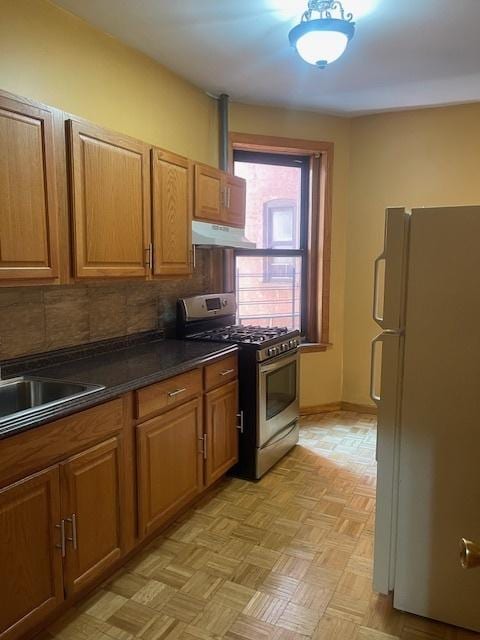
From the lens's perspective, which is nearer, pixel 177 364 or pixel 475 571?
pixel 475 571

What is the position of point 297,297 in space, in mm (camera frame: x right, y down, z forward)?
(530, -207, 4289)

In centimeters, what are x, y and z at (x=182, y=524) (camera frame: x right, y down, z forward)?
(-31, 111, 253)

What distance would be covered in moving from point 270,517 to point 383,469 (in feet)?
3.20

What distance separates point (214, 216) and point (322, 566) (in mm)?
2161

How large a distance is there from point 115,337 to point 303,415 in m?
2.15

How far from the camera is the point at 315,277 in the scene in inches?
167

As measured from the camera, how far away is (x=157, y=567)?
85.2 inches

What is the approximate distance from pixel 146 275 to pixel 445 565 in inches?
75.7

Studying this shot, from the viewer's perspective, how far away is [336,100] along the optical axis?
3.68 meters

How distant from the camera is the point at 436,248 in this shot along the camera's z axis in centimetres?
171

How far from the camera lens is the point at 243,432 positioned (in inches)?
119

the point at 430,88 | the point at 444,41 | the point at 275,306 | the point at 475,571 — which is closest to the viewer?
the point at 475,571

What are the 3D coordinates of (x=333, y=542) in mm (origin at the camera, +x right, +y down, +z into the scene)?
(479, 1140, 2385)

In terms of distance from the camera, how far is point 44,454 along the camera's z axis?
5.33 feet

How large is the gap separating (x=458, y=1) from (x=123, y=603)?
3145 mm

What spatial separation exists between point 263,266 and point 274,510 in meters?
2.11

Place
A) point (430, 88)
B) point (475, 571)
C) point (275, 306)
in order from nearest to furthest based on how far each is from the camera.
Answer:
point (475, 571), point (430, 88), point (275, 306)

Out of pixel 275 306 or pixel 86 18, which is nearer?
pixel 86 18

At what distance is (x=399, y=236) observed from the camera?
5.82 ft

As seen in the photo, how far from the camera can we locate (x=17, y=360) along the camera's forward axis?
2164 mm

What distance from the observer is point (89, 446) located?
1829mm
